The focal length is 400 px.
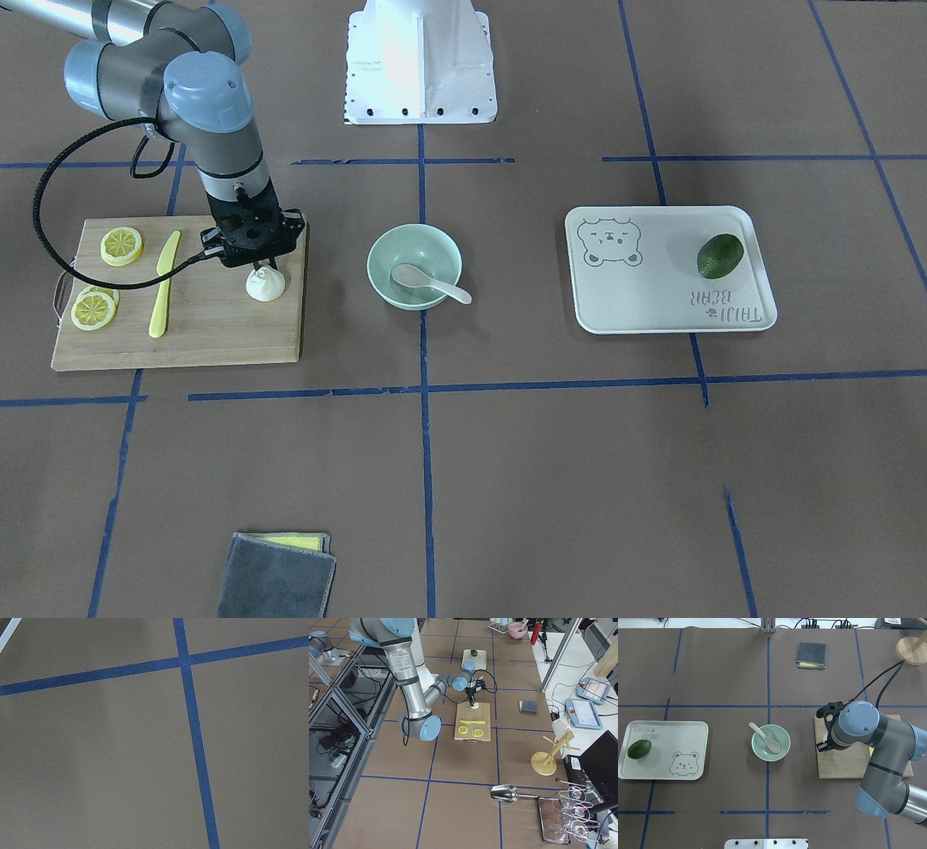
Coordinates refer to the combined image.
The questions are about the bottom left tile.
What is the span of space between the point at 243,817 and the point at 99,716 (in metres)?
0.172

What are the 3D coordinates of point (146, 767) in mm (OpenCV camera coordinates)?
(-7, 33, 391)

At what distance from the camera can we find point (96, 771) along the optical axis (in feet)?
1.291

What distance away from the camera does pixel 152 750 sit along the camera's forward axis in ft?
1.280

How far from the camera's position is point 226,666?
0.386 meters

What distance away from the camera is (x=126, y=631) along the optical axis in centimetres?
39.1

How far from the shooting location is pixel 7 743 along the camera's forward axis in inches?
15.69

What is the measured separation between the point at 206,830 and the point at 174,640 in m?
0.187

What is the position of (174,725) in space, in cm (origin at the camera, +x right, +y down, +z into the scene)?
(1.9, -0.8, 38.9)

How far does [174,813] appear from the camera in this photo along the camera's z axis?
38.9 cm

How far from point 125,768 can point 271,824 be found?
151 mm

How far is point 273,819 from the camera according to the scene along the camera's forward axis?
38.3cm

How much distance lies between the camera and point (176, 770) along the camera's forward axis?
389mm

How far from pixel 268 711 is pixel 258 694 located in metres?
0.019

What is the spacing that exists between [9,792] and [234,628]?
0.893ft

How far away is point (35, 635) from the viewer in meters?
0.397

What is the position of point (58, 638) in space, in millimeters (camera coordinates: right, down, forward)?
(-93, -92, 395)

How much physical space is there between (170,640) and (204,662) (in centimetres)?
4.0
